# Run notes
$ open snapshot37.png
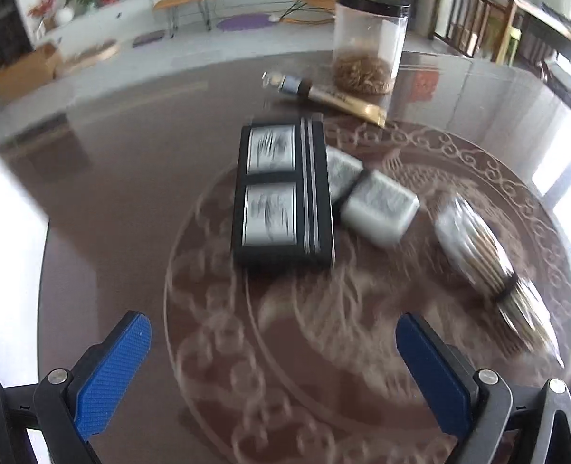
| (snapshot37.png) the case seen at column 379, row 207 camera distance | 19.3 cm |
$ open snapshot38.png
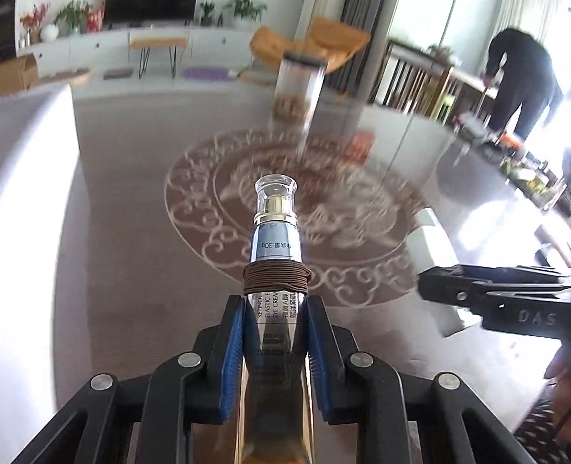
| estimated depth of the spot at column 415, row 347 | 21.9 cm |
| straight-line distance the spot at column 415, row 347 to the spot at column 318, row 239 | 13.9 cm |
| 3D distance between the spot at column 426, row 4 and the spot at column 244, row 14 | 174.4 cm |
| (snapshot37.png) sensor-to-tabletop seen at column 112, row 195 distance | 22.5 cm |
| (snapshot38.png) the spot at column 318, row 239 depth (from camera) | 28.9 cm |
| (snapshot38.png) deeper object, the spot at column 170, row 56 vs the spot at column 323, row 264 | the spot at column 170, row 56 |
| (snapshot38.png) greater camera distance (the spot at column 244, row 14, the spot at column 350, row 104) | the spot at column 244, row 14 |
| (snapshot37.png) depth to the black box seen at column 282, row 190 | 16.7 cm |
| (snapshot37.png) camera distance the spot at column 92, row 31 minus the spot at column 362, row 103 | 139.2 cm |
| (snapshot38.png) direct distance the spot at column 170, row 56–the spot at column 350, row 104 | 227.0 cm |
